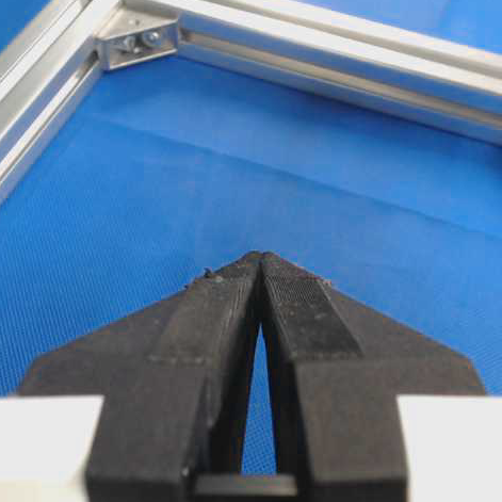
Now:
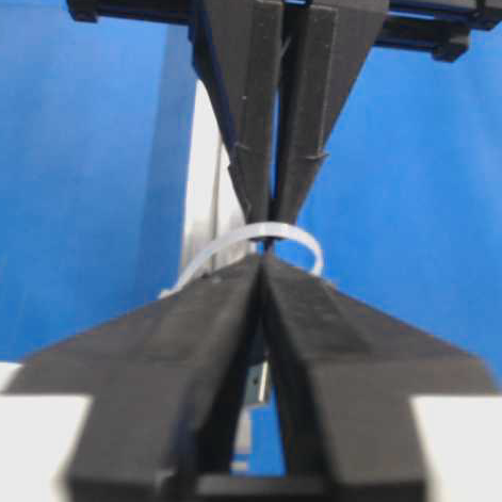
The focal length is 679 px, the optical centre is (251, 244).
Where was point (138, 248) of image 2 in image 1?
out of view
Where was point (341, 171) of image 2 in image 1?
out of view
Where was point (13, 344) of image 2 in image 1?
out of view
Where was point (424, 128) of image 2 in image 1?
out of view
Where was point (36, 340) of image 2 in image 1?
out of view
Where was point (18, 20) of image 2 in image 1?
[336, 207]
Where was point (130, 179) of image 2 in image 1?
out of view
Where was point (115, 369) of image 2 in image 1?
on the gripper
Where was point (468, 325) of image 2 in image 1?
out of view
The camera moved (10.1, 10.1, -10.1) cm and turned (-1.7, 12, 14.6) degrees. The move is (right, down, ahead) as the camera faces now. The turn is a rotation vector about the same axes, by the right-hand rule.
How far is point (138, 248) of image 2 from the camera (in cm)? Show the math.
Same point in image 1: out of view, so can't triangulate
Depth ≈ 30.2 cm
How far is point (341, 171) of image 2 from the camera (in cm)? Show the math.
Same point in image 1: out of view, so can't triangulate
Depth ≈ 34.2 cm
